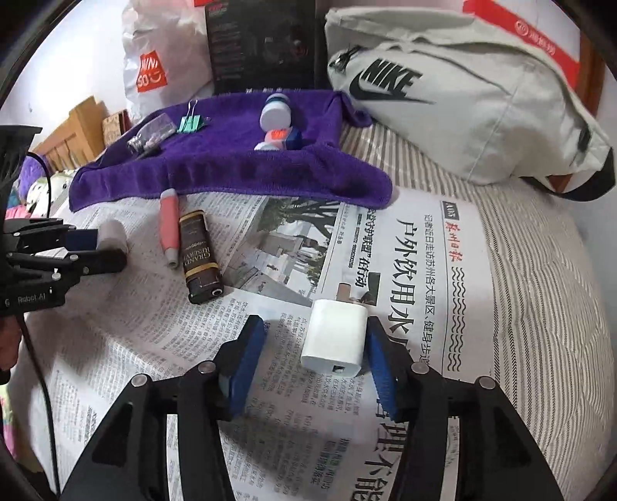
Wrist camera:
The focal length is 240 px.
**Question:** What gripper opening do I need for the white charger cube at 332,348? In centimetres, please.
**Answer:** Approx. 2.5 centimetres.

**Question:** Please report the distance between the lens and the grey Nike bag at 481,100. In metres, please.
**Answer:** Approx. 0.139 metres.

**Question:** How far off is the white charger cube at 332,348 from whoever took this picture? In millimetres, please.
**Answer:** Approx. 95 millimetres.

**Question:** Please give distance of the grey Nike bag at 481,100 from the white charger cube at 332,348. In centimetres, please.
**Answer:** Approx. 24.1 centimetres.

